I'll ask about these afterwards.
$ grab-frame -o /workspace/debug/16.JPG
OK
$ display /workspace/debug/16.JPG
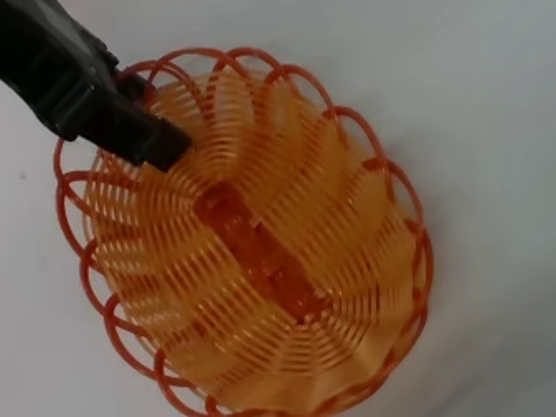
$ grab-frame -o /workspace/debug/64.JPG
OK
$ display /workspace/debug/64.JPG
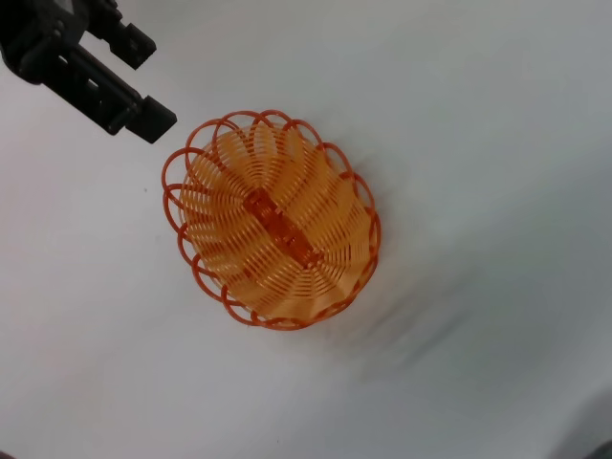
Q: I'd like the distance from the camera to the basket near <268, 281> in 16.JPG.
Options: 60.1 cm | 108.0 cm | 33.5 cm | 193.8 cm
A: 33.5 cm
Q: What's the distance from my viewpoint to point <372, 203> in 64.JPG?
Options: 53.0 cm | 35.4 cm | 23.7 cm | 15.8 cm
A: 35.4 cm
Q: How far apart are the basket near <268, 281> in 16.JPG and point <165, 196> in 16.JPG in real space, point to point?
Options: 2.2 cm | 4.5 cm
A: 4.5 cm
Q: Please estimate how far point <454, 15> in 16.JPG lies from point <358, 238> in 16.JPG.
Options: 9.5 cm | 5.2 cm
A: 9.5 cm
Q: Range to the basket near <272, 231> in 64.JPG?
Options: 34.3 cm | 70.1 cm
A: 34.3 cm
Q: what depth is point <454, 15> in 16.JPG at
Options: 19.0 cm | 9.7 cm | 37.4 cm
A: 37.4 cm
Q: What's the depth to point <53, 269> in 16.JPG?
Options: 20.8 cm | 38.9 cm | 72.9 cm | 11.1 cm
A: 38.9 cm
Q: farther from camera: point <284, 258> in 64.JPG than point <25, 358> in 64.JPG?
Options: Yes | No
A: No
